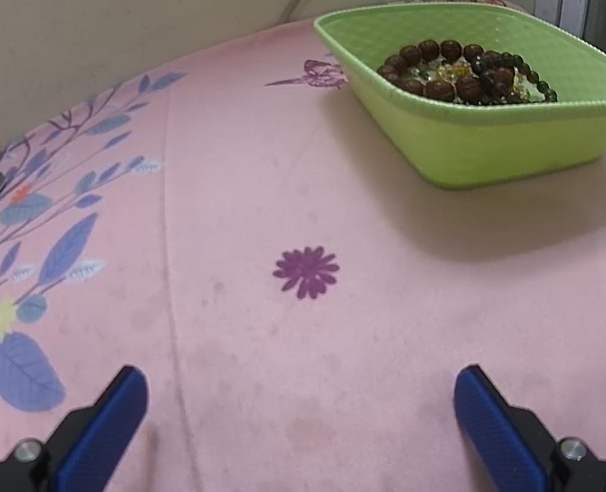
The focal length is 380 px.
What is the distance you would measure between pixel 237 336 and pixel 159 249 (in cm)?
6.5

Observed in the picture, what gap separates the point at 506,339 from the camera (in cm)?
11.7

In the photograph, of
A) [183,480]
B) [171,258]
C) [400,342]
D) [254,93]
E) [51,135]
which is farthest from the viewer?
[51,135]

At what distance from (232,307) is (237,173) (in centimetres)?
8.6

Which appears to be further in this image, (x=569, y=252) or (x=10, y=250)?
(x=10, y=250)

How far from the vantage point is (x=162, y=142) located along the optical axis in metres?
0.24

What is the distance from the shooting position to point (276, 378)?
121 millimetres

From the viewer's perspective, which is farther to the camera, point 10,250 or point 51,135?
point 51,135

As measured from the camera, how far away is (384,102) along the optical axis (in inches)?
6.11

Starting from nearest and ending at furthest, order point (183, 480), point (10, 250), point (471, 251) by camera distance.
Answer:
point (183, 480) → point (471, 251) → point (10, 250)

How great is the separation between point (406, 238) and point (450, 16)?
206 mm

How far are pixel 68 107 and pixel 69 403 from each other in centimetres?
33.9

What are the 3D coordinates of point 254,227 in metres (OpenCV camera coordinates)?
(-0.022, -0.008, 0.169)

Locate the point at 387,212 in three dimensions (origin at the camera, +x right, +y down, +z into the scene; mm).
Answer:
(38, -15, 164)

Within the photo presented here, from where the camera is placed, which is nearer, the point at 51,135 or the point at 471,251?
the point at 471,251

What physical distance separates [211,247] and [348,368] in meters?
0.08

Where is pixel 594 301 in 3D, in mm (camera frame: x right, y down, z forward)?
(119, 20, 118)

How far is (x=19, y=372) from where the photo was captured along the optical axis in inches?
5.24

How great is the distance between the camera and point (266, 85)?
0.28 metres

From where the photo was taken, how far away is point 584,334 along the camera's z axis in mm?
111

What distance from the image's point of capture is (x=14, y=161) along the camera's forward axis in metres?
0.30

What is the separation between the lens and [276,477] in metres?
0.10

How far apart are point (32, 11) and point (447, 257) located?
40.5cm
